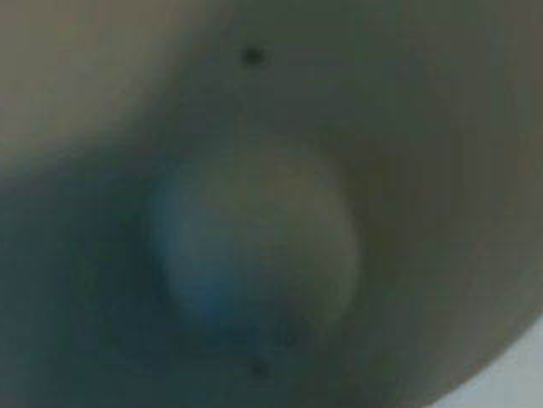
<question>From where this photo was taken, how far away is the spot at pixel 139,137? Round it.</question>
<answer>About 8 cm</answer>
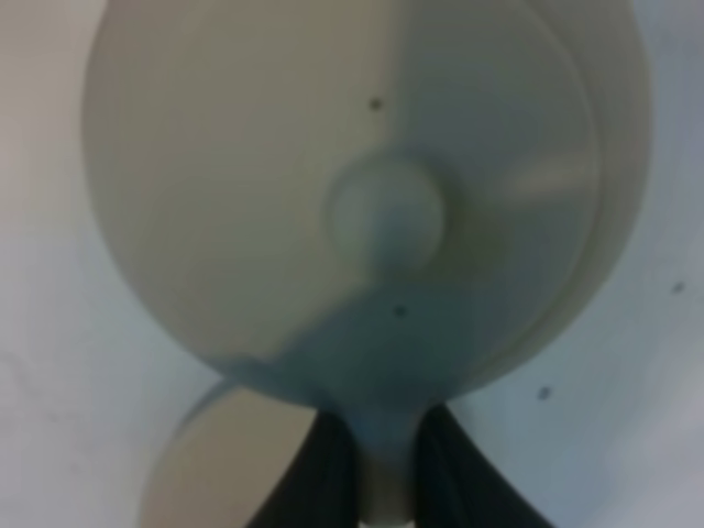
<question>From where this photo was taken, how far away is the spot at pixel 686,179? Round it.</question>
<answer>About 23 cm</answer>
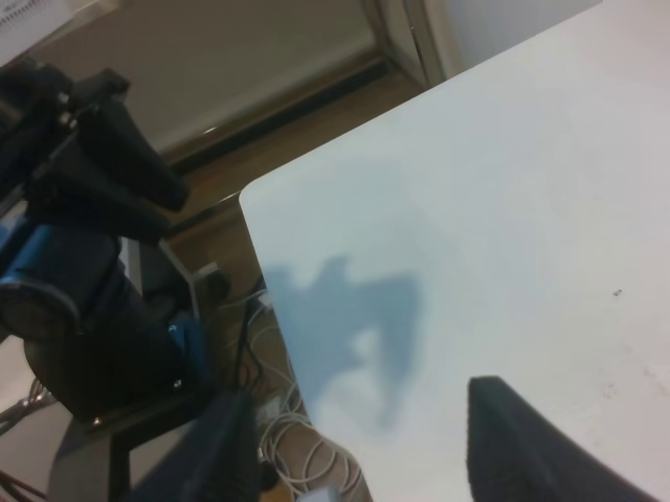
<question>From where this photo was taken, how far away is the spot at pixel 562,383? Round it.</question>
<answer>About 43 cm</answer>
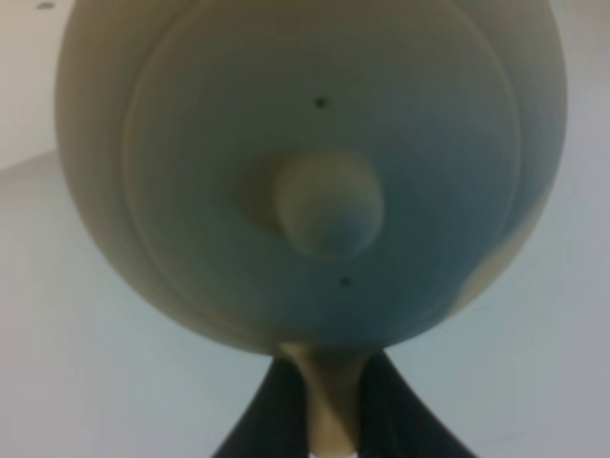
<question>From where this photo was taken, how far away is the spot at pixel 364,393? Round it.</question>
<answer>About 10 cm</answer>
